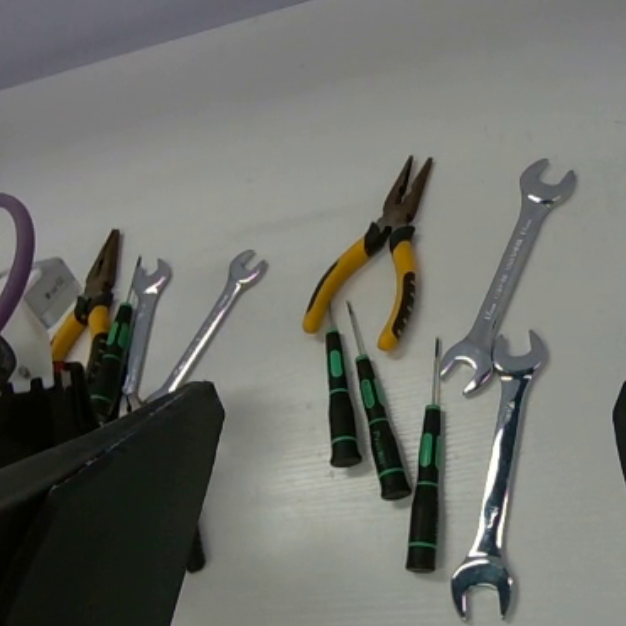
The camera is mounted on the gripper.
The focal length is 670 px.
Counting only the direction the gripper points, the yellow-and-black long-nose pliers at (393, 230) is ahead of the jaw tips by 27.1 cm.
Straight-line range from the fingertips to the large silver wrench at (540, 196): 34.1 cm.
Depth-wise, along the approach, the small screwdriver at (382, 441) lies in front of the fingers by 12.0 cm.
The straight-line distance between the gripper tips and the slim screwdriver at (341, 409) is 27.8 cm.
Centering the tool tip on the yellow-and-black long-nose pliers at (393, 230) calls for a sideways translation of 1.5 cm to the left.
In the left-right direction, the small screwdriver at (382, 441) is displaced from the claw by 1.9 cm to the left.
